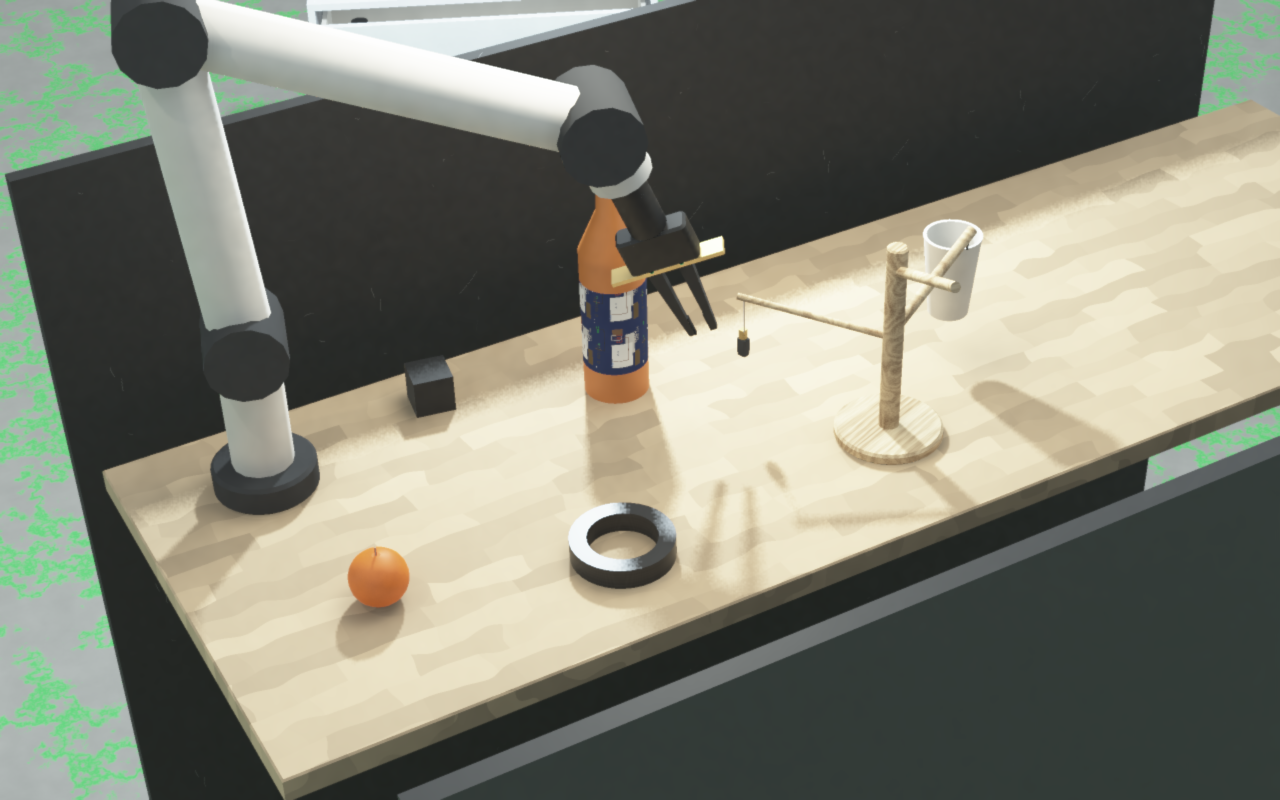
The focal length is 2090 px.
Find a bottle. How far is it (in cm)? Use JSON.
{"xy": [611, 315], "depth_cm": 234.5}
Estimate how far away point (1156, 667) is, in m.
1.869
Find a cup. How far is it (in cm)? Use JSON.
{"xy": [958, 271], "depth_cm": 235.5}
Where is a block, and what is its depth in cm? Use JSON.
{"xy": [430, 386], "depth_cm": 238.5}
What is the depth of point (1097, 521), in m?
1.728
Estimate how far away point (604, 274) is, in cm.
231.4
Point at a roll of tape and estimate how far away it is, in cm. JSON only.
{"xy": [622, 568], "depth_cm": 213.9}
